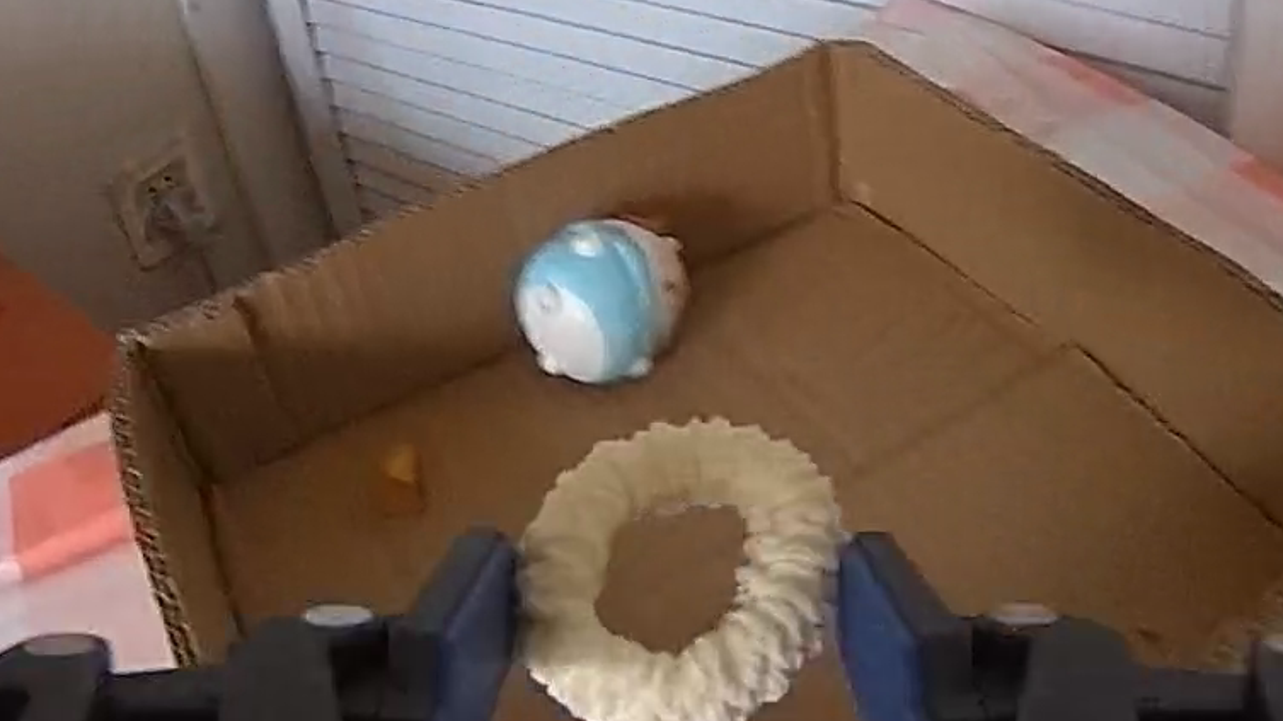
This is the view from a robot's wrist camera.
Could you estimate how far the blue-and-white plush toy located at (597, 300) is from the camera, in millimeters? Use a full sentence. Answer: From where the picture was taken, the blue-and-white plush toy located at (597, 300) is about 359 millimeters away.
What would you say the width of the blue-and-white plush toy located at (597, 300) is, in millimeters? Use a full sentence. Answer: The real width of the blue-and-white plush toy located at (597, 300) is roughly 50 millimeters.
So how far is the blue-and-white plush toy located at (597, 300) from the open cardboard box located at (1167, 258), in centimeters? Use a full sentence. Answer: The distance of the blue-and-white plush toy located at (597, 300) from the open cardboard box located at (1167, 258) is about 15.6 centimeters.
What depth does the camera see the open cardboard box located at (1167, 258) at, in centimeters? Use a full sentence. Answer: The open cardboard box located at (1167, 258) lies at roughly 30.7 centimeters from the camera.
